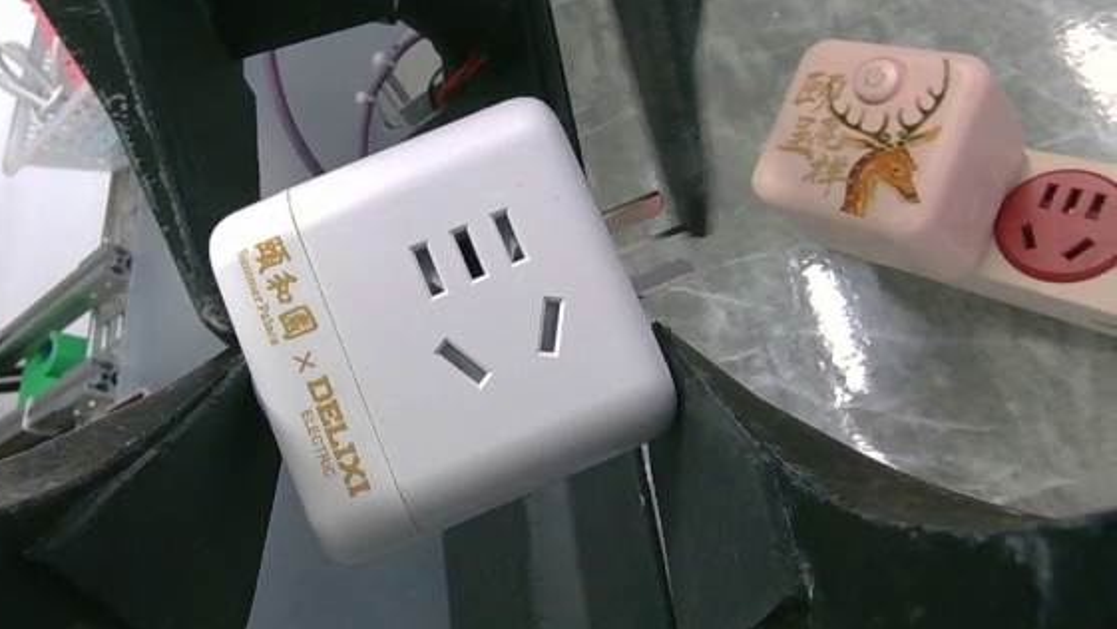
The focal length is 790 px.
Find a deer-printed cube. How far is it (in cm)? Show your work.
Pixel: (893, 152)
Edge pixels: (784, 103), (1003, 194)
Size in the image = √((1003 − 784)² + (194 − 103)²) = 237 px
True size ≈ 7.3 cm
Depth = focal length × true size ÷ size in the image = 790 × 7.3 ÷ 237 = 24.3 cm
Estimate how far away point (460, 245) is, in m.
0.115
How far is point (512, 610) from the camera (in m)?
0.358
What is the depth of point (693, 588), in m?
0.105
